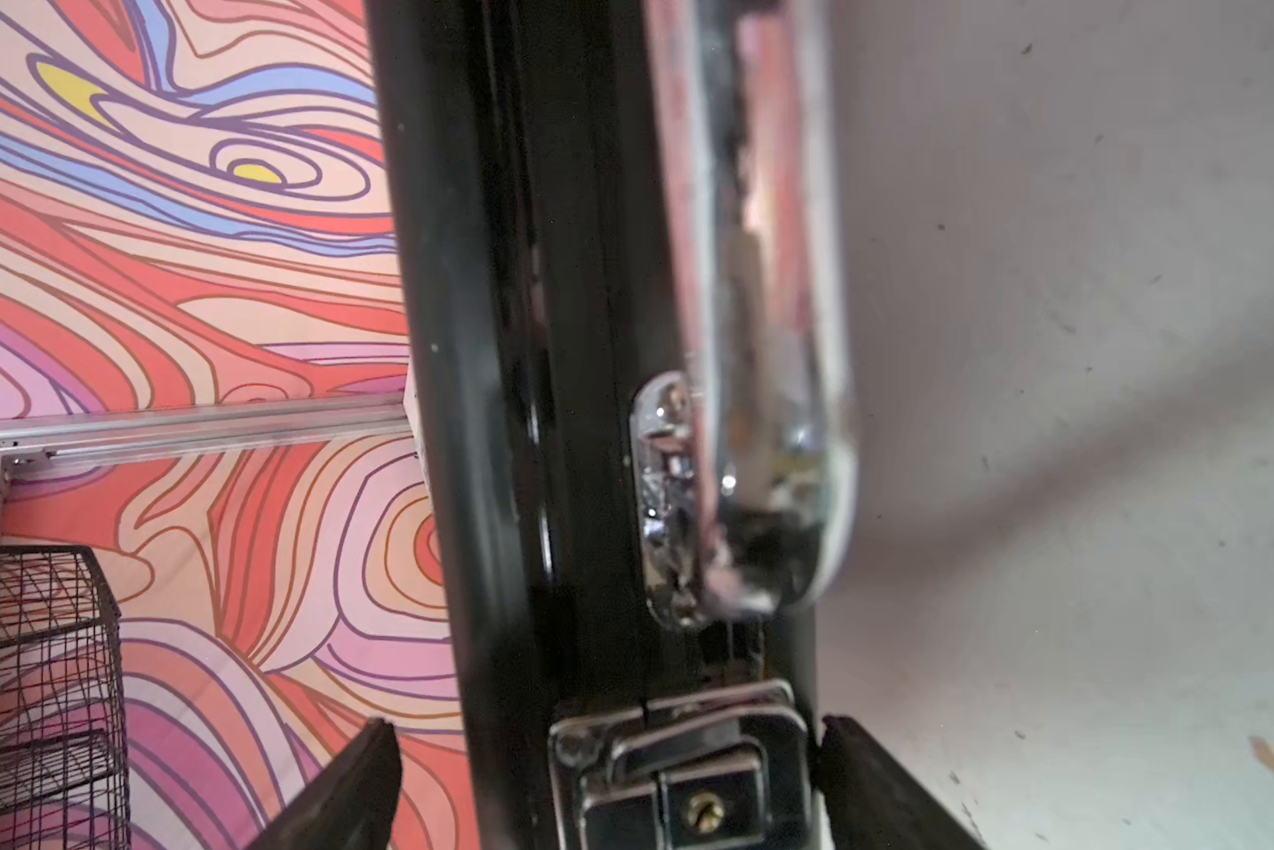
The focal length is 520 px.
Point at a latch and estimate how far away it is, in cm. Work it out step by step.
Position in the image: (677, 776)
Endpoints: (558, 818), (807, 769)
Apparent span = sqrt((807 - 558)**2 + (818 - 769)**2) = 254 px
Actual span ~ 4.1 cm
Depth = focal length * actual span / apparent span = 520 * 4.1 / 254 = 8.4 cm
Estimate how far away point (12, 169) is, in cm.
36.2
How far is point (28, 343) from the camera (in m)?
0.445
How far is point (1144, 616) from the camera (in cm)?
11.4
